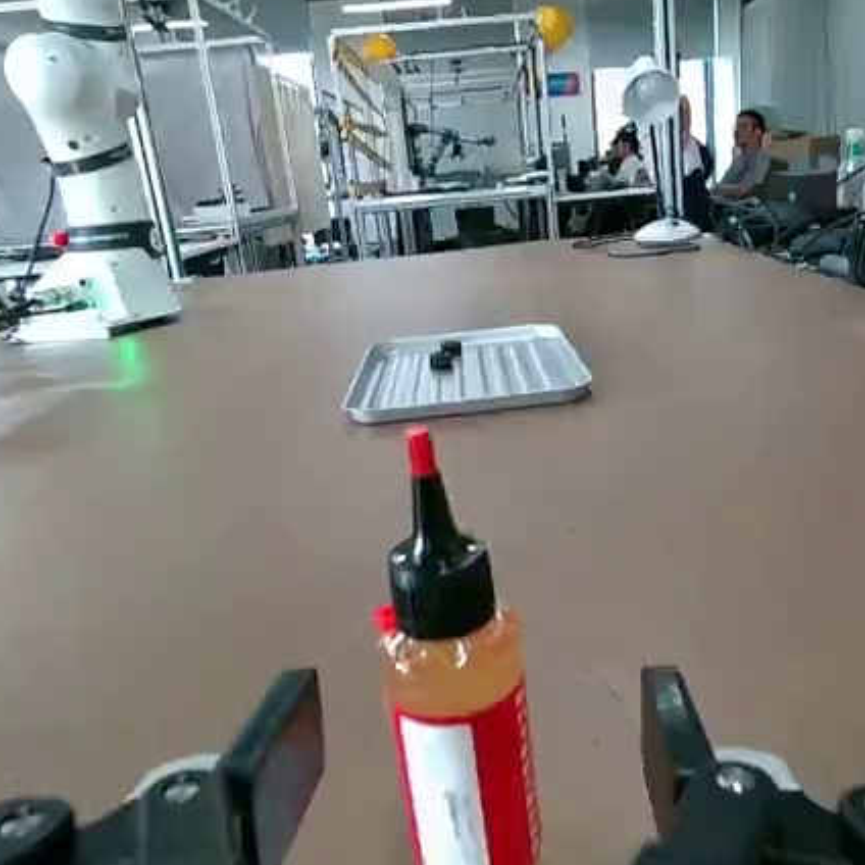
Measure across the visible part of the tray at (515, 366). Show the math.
Actual span: about 20.3 cm
Edges: (349, 386), (580, 360)
Span in pixels = sqrt((580 - 349)^2 + (386 - 360)^2) = 232 px
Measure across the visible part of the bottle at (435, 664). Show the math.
Actual span: about 2.9 cm
Edges: (387, 669), (519, 656)
Span in pixels = sqrt((519 - 387)^2 + (669 - 656)^2) = 133 px
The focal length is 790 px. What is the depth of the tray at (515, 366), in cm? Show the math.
Depth = focal length * actual span / span in pixels = 790 * 20.3 / 232 = 69.1 cm
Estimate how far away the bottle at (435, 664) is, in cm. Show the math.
Depth = focal length * actual span / span in pixels = 790 * 2.9 / 133 = 17.2 cm
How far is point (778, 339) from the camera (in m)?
0.75
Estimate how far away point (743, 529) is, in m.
0.39
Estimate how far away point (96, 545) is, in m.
0.43
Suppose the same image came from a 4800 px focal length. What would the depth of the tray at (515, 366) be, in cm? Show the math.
Depth = focal length * actual span / span in pixels = 4800 * 20.3 / 232 = 420.0 cm
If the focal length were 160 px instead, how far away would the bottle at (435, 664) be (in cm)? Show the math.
Depth = focal length * actual span / span in pixels = 160 * 2.9 / 133 = 3.5 cm
